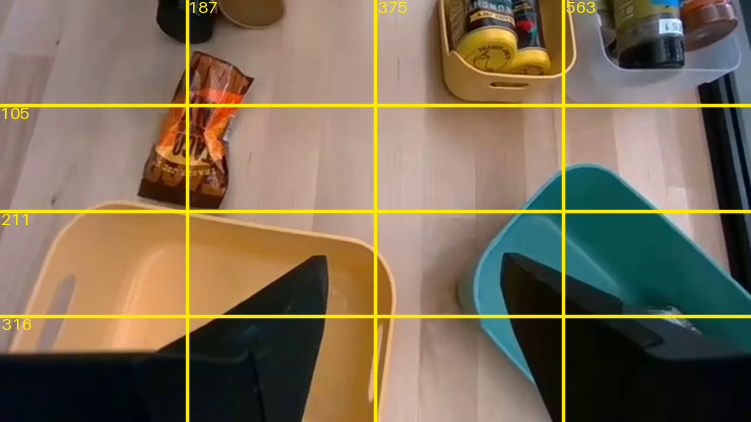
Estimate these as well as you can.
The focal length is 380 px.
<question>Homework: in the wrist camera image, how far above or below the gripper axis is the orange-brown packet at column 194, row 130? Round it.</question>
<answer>Up by 1 cm.</answer>
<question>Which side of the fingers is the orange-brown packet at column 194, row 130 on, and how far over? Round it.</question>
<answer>Left by 16 cm.</answer>
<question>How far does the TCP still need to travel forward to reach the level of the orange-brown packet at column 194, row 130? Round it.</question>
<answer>21 cm.</answer>
